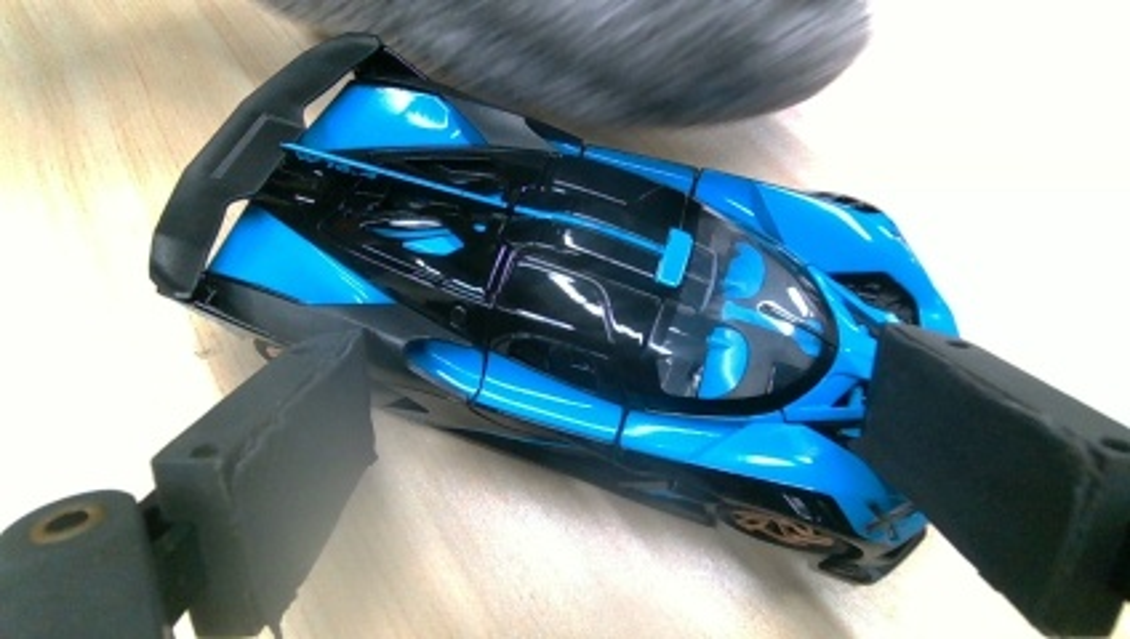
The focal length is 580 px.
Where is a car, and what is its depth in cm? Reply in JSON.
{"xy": [622, 307], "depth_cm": 9.2}
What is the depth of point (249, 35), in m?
0.173
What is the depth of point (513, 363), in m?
0.093
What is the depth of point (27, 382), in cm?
11.9
